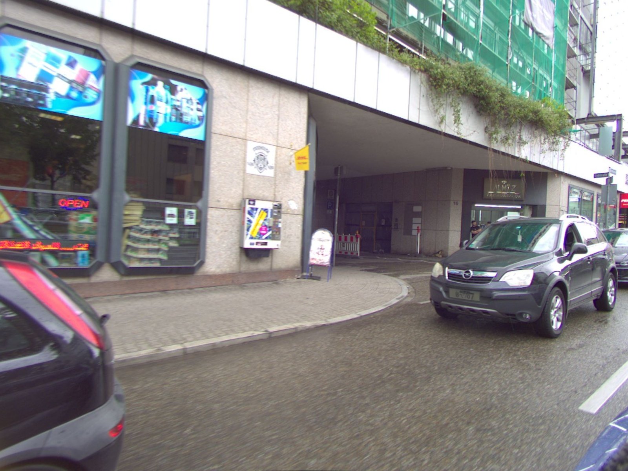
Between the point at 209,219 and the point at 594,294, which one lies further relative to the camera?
the point at 209,219

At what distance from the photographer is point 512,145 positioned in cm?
1520

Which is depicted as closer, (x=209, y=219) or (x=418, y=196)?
(x=209, y=219)

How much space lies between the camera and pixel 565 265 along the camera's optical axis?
18.2 ft

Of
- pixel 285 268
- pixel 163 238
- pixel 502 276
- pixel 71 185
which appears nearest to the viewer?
pixel 502 276

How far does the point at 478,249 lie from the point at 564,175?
625 inches

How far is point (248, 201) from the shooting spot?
8340mm

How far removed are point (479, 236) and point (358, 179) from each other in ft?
54.6

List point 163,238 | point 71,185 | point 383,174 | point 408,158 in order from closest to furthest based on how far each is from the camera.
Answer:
point 71,185
point 163,238
point 408,158
point 383,174

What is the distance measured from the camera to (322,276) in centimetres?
995

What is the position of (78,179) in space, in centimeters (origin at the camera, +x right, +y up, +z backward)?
(-396, 91, -647)

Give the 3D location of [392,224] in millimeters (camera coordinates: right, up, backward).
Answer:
(4332, 593, -21575)

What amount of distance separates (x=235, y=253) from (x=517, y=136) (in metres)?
12.5

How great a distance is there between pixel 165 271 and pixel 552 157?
17.1 m

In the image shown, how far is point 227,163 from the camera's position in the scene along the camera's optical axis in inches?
326

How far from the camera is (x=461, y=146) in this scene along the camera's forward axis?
49.7 feet

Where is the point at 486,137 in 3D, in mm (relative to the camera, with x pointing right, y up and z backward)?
(6165, 3345, -13960)

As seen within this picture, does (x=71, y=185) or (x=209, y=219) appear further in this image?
(x=209, y=219)

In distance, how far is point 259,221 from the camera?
27.9ft

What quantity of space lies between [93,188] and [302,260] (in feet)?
16.3

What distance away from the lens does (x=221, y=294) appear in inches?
294

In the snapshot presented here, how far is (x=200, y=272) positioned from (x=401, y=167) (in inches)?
579

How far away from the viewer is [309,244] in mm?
10089
